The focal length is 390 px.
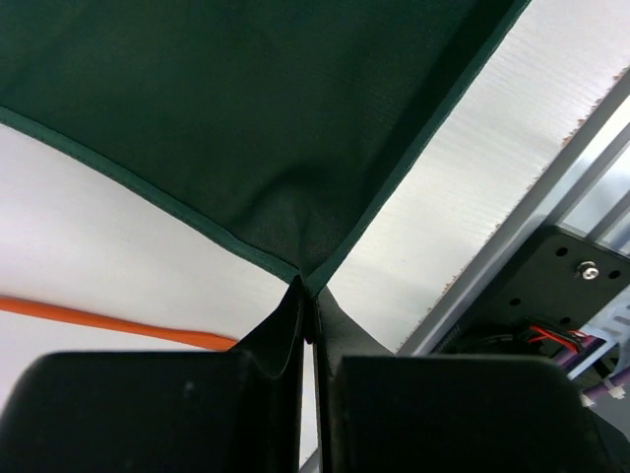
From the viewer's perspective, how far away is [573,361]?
27.2 cm

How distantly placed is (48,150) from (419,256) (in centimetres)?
20.3

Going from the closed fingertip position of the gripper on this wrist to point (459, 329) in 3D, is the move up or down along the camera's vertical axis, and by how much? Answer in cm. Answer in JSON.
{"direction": "down", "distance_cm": 4.1}

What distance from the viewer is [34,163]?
0.626ft

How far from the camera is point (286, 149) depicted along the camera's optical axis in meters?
0.181

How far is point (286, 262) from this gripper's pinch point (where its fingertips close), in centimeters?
5.3

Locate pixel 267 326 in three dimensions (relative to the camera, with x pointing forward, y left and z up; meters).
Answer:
(0.095, 0.012, -0.022)

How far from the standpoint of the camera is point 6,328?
9.84 inches

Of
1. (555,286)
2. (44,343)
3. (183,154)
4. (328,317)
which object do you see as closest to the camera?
(328,317)

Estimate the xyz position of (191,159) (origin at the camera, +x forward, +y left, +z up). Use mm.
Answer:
(183, 59, 38)

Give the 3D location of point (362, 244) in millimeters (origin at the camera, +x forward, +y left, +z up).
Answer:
(221, -27, -4)

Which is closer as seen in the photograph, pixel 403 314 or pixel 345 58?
pixel 345 58

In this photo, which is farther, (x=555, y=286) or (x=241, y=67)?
(x=555, y=286)

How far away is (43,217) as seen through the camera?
20.7 cm

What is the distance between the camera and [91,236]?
0.215 m

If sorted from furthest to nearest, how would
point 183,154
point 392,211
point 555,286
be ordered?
1. point 555,286
2. point 392,211
3. point 183,154

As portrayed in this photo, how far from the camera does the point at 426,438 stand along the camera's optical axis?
0.030 metres

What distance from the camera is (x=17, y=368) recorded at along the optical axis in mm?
270

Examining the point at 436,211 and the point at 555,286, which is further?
the point at 555,286

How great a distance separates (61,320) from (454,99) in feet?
0.856

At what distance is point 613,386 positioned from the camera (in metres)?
0.273

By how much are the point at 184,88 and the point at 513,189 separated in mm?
170

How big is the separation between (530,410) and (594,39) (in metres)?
0.197

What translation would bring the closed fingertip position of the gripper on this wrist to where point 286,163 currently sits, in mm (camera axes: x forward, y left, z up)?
(34, 10, 54)

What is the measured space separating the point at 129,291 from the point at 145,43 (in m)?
0.144

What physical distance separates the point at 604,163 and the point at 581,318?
0.108 metres

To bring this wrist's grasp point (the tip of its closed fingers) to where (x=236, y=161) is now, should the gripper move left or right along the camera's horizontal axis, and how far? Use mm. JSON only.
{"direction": "left", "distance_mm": 34}
